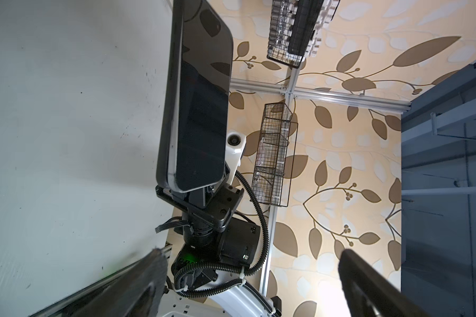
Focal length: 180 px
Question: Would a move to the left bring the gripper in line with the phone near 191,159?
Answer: Yes

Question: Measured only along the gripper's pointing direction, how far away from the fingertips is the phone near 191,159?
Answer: 0.07 metres

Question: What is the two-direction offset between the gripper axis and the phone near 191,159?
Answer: 0.05 metres to the left; 0.02 metres up

